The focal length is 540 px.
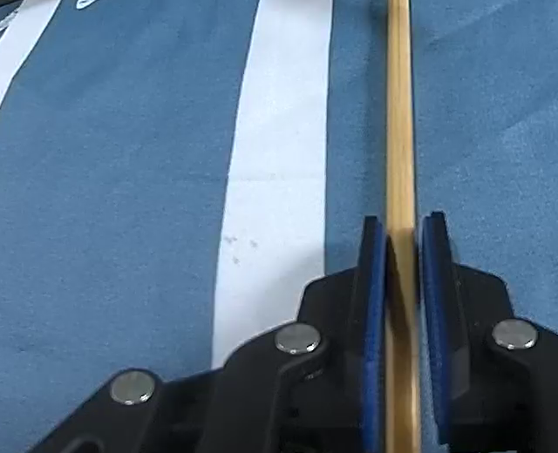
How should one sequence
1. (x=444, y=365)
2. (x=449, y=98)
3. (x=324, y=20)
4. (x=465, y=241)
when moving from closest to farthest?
(x=444, y=365)
(x=465, y=241)
(x=449, y=98)
(x=324, y=20)

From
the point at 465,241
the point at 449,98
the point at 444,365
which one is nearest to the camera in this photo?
the point at 444,365

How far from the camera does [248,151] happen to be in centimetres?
15.7

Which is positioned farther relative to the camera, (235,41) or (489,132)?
(235,41)

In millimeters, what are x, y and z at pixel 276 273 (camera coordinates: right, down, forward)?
(-1, 12, 137)

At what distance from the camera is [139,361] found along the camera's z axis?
134 millimetres

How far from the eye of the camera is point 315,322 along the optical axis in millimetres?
89

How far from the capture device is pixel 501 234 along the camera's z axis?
12.7 cm

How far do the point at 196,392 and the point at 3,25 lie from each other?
226 millimetres

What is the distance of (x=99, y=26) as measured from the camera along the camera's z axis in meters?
0.205

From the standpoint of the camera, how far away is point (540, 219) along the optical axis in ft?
0.413

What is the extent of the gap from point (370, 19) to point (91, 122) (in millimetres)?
105

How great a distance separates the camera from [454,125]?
0.145m

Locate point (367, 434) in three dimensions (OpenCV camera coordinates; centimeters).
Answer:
(1.0, 2.8, 6.7)

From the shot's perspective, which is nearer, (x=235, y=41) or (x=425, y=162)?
(x=425, y=162)

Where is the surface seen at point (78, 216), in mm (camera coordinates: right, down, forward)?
(-63, 0, 160)

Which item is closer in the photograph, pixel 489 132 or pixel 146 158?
pixel 489 132

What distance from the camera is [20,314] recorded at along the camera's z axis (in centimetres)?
14.8

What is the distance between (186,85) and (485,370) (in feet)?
0.455

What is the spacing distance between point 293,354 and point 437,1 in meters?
0.145

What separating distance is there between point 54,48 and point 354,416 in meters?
0.198

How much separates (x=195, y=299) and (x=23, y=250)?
0.064 m

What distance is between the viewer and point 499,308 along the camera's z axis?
8.4 centimetres
